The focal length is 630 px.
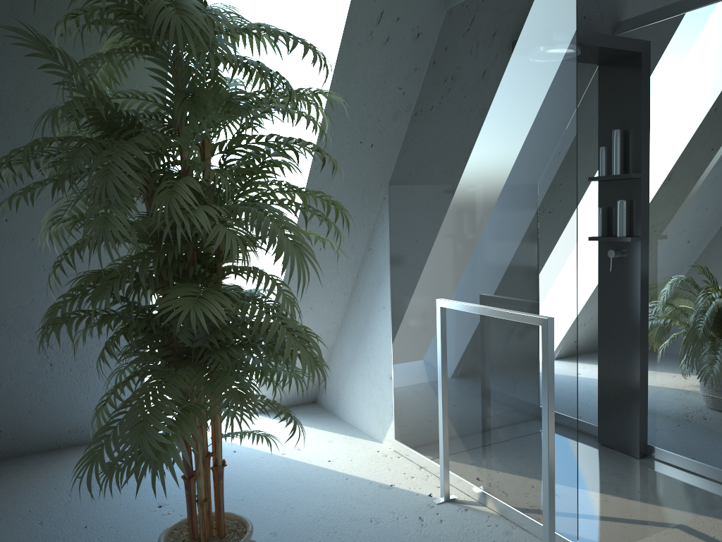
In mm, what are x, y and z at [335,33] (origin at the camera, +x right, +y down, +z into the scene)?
(-105, -967, 2550)

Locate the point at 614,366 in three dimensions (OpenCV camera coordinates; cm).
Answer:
(127, 48, 313)

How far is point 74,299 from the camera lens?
169cm

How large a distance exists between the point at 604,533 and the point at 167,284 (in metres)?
1.83

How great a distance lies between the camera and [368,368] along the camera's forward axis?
3434 mm

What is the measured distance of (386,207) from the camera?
3.14 meters

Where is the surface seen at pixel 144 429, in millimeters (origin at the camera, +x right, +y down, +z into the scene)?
(-495, 361, 1427)

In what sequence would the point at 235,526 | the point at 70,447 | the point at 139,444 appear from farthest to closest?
the point at 70,447
the point at 235,526
the point at 139,444

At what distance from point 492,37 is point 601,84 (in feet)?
3.26

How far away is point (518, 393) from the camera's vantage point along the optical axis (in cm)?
237

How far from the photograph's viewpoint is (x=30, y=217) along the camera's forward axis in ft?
8.10

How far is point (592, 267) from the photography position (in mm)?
3286

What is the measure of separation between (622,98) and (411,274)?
4.29ft

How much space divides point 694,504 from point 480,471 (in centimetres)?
87

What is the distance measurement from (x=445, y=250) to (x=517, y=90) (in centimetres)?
75

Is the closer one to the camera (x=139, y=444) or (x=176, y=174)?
(x=139, y=444)

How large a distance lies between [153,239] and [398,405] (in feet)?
5.90

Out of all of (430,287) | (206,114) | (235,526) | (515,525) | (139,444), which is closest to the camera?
(139,444)

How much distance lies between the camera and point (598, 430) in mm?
3244

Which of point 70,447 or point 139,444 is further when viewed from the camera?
point 70,447

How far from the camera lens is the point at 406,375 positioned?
3085 mm

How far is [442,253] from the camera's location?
2747 mm
